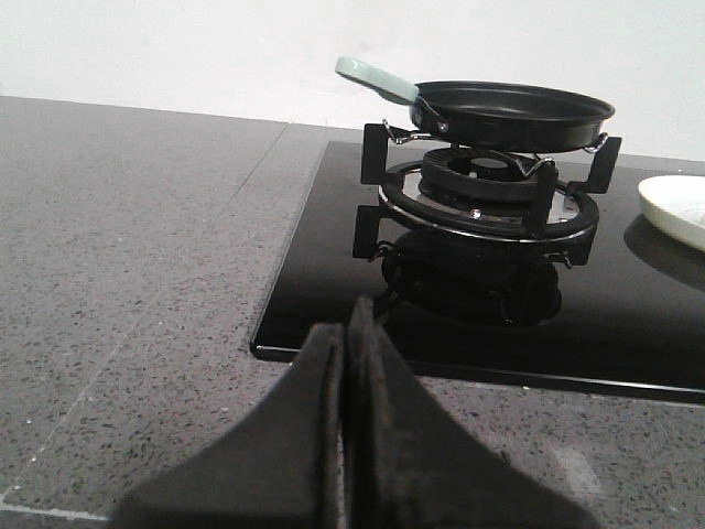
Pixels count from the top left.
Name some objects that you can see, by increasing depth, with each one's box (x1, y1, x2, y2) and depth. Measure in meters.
1. black frying pan: [336, 57, 615, 153]; 0.373 m
2. white plate: [639, 175, 705, 251]; 0.459 m

